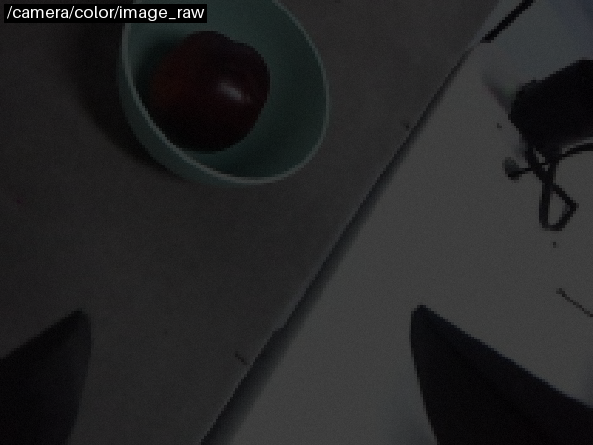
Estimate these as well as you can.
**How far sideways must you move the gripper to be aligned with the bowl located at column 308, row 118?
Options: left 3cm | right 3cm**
right 3cm

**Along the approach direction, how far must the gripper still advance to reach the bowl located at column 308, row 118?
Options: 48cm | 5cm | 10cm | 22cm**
22cm

